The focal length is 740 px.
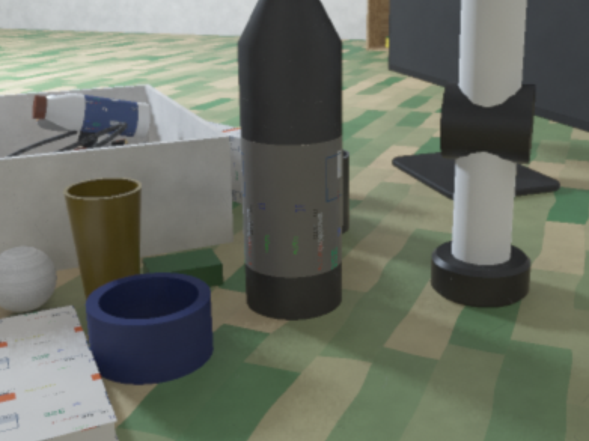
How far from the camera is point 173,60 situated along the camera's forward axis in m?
2.391

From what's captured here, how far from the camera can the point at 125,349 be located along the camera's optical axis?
0.544 meters

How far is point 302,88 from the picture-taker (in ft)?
1.894

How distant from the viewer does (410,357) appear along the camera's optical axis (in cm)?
58.0

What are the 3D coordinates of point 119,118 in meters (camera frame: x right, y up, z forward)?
(-0.223, 0.131, 0.944)

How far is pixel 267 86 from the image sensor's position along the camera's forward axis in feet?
1.903

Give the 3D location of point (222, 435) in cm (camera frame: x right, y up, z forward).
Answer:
(-4.7, -13.9, 49.2)

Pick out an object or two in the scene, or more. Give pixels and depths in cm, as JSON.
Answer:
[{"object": "bottle", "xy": [291, 145], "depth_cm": 59.2}, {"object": "cup", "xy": [106, 229], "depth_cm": 63.5}]

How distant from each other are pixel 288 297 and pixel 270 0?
0.247 meters

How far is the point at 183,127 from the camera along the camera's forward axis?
37.03 inches

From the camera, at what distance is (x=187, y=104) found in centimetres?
163.5

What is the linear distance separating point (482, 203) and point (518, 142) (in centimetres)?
6.5

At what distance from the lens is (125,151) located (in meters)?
0.747
